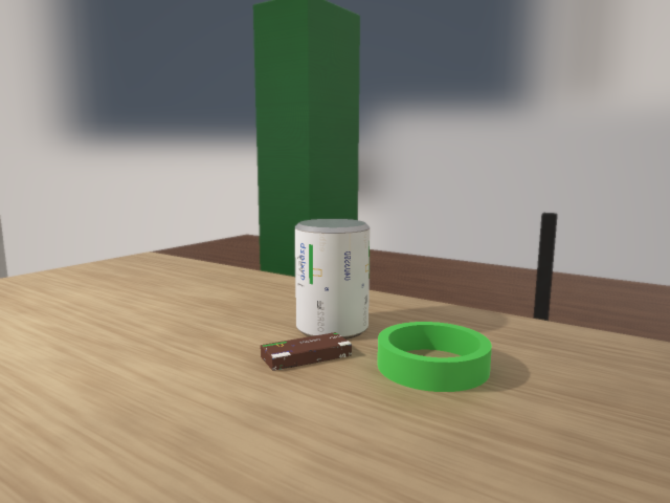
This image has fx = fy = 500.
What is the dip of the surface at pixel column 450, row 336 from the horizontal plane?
Approximately 90 deg.
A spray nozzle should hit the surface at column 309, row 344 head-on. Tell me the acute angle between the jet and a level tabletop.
Approximately 90 deg.
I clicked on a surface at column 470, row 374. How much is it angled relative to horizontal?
Approximately 90 deg.
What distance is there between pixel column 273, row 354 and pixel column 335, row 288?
Approximately 90 millimetres.
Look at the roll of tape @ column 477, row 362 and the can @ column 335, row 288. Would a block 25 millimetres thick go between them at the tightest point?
Yes.
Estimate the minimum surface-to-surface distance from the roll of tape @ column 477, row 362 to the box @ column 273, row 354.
Approximately 25 millimetres.
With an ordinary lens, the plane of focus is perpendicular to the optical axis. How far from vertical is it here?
Approximately 11 deg.
